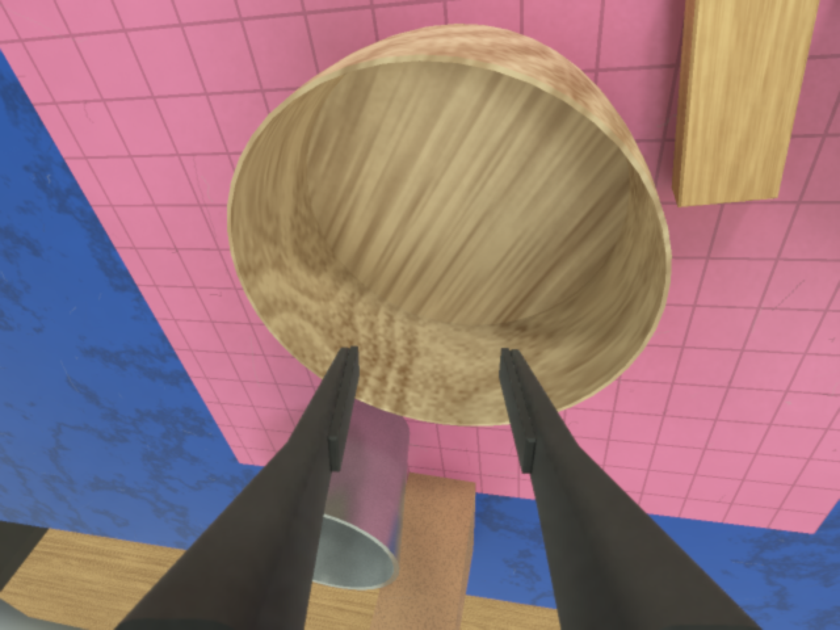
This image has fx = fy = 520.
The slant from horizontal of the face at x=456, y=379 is 86°.
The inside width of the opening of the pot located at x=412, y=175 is 14 cm.
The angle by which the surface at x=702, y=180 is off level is 0°.
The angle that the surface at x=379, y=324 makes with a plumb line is 8°.
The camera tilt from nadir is 43°.
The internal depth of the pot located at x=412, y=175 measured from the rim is 6 cm.
